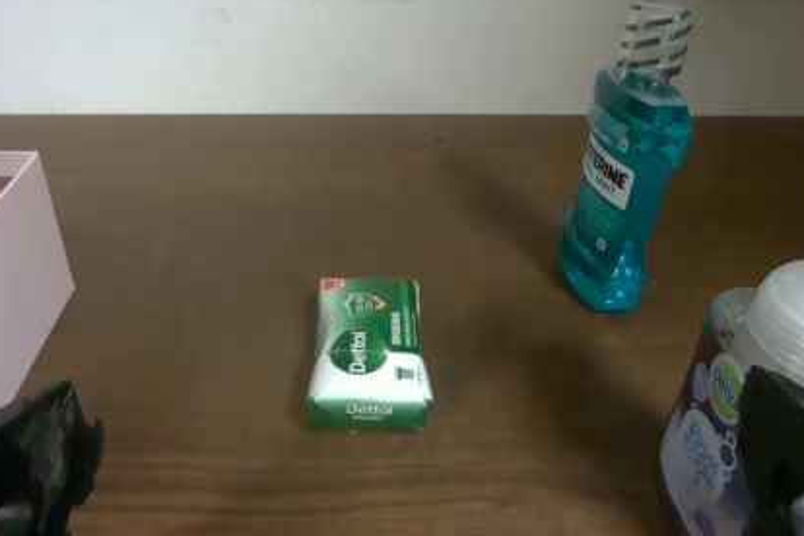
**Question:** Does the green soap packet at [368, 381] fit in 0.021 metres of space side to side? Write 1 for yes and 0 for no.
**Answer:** 0

